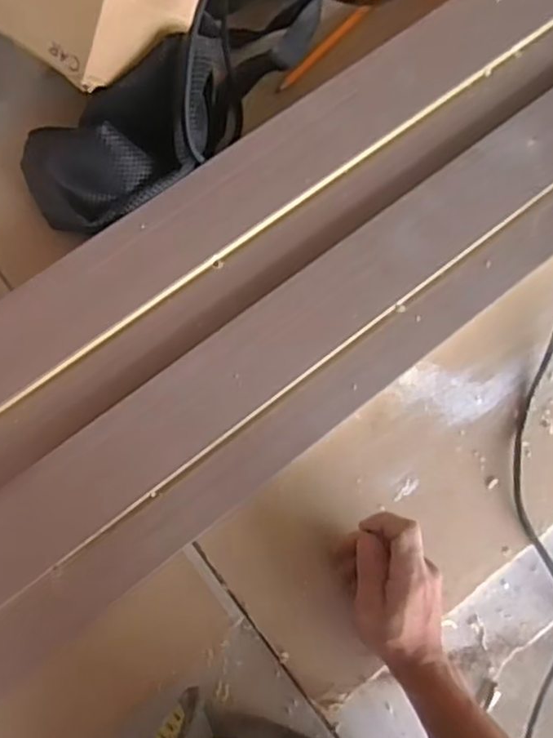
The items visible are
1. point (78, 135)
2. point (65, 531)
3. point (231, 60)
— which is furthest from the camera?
point (231, 60)

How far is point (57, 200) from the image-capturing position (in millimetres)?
508

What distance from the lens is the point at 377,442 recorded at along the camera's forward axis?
548 mm

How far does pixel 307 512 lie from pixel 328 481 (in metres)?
0.032

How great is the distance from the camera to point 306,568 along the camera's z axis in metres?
0.494

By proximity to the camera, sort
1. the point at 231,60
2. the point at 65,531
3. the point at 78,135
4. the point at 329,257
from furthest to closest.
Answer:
the point at 231,60, the point at 329,257, the point at 78,135, the point at 65,531

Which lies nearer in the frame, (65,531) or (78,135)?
(65,531)

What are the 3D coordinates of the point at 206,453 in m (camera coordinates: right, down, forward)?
(-0.058, 0.071, 0.487)

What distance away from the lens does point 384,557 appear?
45.7cm

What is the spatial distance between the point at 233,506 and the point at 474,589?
22.1 centimetres

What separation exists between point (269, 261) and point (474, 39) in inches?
11.95

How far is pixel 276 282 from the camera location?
0.533m

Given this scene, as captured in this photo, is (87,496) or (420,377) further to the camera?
(420,377)

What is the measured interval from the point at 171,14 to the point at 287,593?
0.458 metres

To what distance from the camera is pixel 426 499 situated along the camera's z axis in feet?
1.791

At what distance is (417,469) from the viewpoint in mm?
549

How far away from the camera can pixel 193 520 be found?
0.472 meters

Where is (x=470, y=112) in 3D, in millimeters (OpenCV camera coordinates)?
(160, -215, 640)

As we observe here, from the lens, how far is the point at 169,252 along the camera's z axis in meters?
0.520

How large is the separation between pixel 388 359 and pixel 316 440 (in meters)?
0.092

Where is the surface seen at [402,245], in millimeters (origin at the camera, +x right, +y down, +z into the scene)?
(98, -95, 573)

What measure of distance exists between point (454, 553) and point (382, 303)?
0.220 meters

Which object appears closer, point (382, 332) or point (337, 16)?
point (382, 332)
